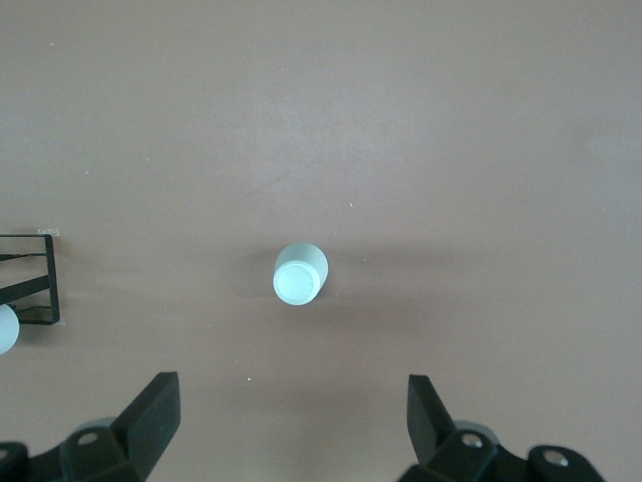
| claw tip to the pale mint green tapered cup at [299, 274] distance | 303 mm |
